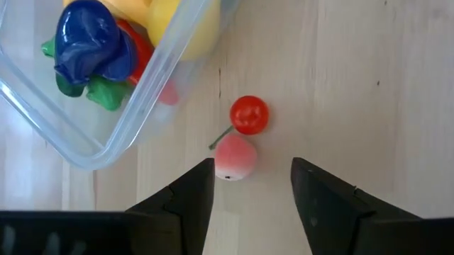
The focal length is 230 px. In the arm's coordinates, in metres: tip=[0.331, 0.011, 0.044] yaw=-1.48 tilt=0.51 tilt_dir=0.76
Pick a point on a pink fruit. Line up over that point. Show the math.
Pink fruit: at (235, 157)
Where the gripper would land: (268, 160)
Error right in the picture ≈ -0.017 m
Error up in the picture ≈ 0.004 m
Picture right, in the arm's axes = (cos(yaw), sin(yaw)) = (cos(-1.48), sin(-1.48)) = (0.091, -0.996)
Picture up, in the arm's axes = (-sin(yaw), cos(yaw)) = (0.996, 0.091)
Move = error right * picture right + error up * picture up = -0.017 * (0.091, -0.996) + 0.004 * (0.996, 0.091) = (0.002, 0.017) m
Target = tip + move = (0.331, 0.011) + (0.002, 0.017) = (0.333, 0.028) m
Distance to move = sqrt(0.002^2 + 0.017^2) = 0.017 m
Lined up to begin with (within 0.02 m)? 0.017 < 0.02, so yes
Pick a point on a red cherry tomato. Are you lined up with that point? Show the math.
Red cherry tomato: at (250, 115)
Where the gripper would land: (268, 160)
Error right in the picture ≈ -0.007 m
Error up in the picture ≈ 0.030 m
Picture right, in the arm's axes = (cos(yaw), sin(yaw)) = (cos(-1.48), sin(-1.48)) = (0.091, -0.996)
Picture up, in the arm's axes = (-sin(yaw), cos(yaw)) = (0.996, 0.091)
Move = error right * picture right + error up * picture up = -0.007 * (0.091, -0.996) + 0.030 * (0.996, 0.091) = (0.029, 0.010) m
Target = tip + move = (0.331, 0.011) + (0.029, 0.010) = (0.360, 0.021) m
Distance to move = sqrt(0.029^2 + 0.010^2) = 0.031 m
Lined up (within 0.02 m)? 0.031 >= 0.02, so no
